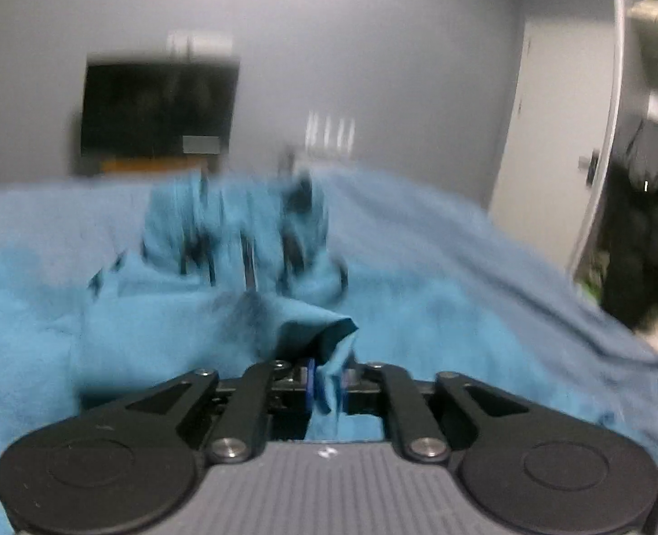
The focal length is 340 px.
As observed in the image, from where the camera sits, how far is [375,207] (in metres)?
0.825

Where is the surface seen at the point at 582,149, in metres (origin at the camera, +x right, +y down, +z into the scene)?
(1.663, -0.773, 1.649)

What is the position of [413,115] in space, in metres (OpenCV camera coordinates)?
(0.560, -1.003, 2.030)

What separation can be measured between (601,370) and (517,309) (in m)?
0.186

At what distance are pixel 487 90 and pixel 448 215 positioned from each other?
6.746 feet

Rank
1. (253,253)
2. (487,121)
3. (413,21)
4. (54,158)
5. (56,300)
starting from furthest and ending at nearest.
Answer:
(487,121)
(413,21)
(54,158)
(253,253)
(56,300)

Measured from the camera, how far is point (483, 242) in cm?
68.4

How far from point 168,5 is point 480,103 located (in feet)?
7.236

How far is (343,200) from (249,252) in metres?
0.450

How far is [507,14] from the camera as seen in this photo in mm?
1881

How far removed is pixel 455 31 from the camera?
1841 mm

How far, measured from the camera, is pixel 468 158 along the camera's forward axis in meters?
2.331

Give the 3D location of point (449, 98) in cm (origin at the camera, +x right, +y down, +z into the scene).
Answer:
(85.9, -119.2, 206.5)

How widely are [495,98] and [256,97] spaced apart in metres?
1.830

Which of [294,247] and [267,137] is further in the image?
[267,137]

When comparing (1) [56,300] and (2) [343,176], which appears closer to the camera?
(1) [56,300]

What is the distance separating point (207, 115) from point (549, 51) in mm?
2440

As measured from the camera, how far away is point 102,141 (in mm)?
1321

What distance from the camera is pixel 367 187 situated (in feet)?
3.013

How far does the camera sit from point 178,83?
1.356 m

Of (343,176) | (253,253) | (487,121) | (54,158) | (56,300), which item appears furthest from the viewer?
(487,121)

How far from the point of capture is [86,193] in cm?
60.6

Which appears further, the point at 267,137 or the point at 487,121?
the point at 487,121
